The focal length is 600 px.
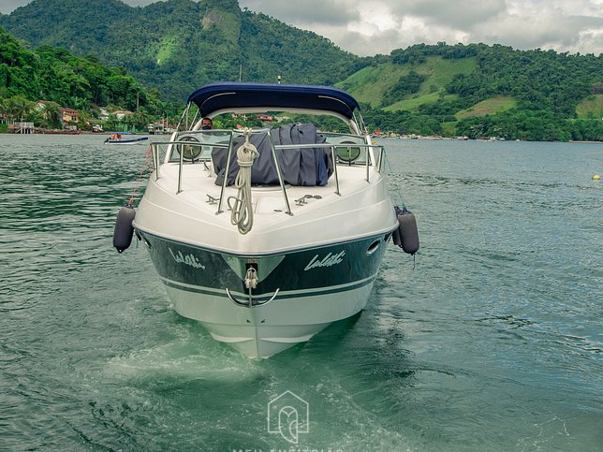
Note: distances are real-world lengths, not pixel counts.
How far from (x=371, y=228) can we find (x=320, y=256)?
117cm

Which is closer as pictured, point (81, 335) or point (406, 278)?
point (81, 335)

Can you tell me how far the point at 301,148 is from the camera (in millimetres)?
7646

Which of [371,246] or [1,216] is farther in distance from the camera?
[1,216]

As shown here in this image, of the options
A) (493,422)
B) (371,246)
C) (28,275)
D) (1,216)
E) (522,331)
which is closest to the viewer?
(493,422)

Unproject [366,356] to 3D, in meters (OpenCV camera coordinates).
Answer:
(0.89, 1.78, 8.14)

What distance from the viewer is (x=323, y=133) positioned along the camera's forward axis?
9.29 meters

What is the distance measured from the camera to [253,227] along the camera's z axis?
6252 mm

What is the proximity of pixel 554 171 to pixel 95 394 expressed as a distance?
51.8 meters

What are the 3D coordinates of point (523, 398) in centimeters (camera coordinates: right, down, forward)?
(262, 203, 709)

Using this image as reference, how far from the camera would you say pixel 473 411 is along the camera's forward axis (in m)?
6.72

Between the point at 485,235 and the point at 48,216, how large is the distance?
13.1 m

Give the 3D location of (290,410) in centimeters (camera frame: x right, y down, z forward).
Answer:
(-12, 202, 650)

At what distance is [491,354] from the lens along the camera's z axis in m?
8.42

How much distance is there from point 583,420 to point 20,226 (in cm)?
1471

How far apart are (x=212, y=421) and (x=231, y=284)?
145 centimetres

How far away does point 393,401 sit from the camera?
685cm

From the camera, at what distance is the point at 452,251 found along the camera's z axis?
15.0 m

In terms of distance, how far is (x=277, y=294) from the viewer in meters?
6.56

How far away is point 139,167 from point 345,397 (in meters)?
37.8

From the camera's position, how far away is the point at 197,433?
5.96 metres

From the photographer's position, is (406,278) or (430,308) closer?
(430,308)

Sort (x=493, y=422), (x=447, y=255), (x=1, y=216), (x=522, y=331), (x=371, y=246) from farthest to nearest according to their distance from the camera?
(x=1, y=216)
(x=447, y=255)
(x=522, y=331)
(x=371, y=246)
(x=493, y=422)
